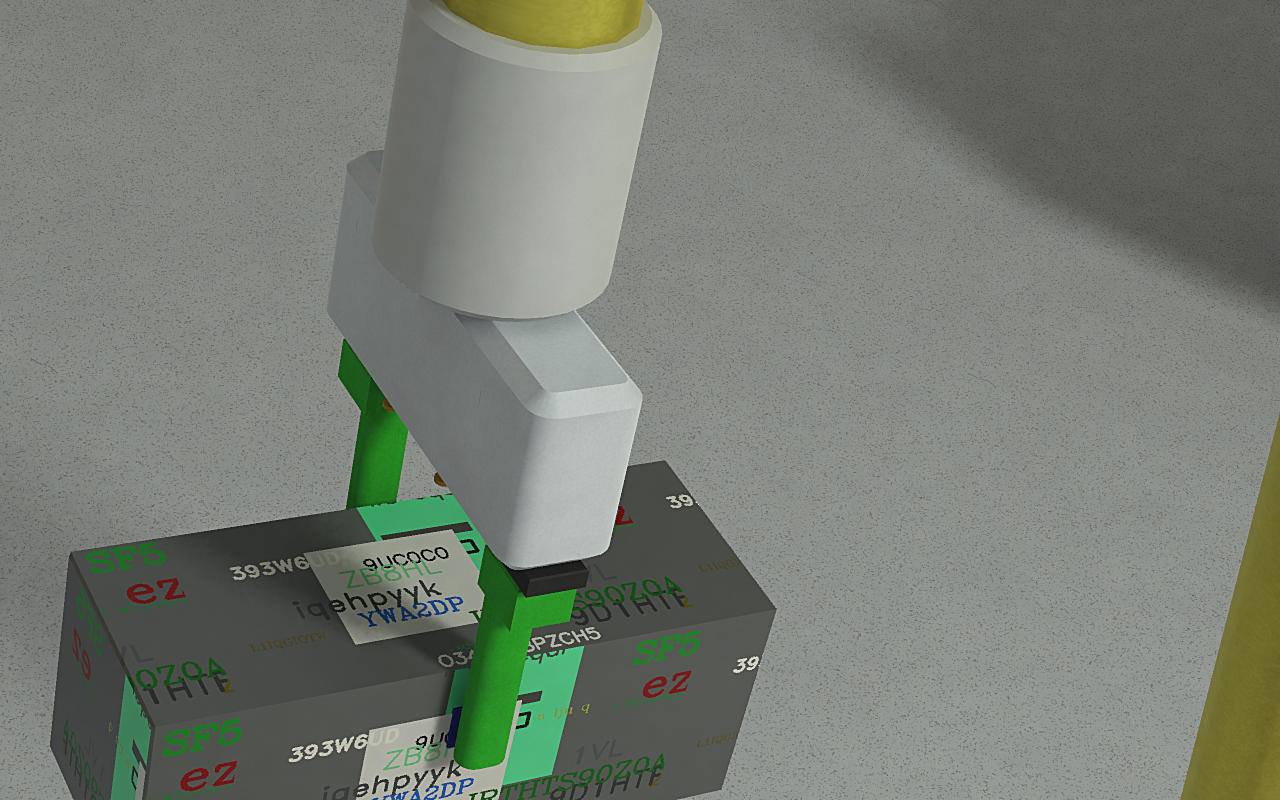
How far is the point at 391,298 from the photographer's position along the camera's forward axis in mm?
688

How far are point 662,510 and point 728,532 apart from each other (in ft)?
1.93

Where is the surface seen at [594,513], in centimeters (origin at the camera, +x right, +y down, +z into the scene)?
(-1.1, 2.8, 65.0)

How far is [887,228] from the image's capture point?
5.413 ft

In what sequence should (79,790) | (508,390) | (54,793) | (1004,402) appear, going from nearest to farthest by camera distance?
1. (508,390)
2. (79,790)
3. (54,793)
4. (1004,402)

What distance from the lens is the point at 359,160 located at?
703 mm

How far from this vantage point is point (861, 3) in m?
1.92

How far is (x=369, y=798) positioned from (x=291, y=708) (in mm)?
49

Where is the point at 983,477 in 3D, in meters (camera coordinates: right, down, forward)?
(0.187, 0.042, 1.439)

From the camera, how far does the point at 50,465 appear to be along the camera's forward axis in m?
1.31

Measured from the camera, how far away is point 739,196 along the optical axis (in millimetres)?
1651

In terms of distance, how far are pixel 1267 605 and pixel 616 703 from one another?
0.627 feet

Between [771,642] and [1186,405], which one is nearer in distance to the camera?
[771,642]

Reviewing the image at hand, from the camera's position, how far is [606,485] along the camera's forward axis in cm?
64.7

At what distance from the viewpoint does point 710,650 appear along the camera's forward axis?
29.31 inches

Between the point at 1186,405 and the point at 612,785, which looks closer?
the point at 612,785

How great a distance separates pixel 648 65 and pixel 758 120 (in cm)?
112.2

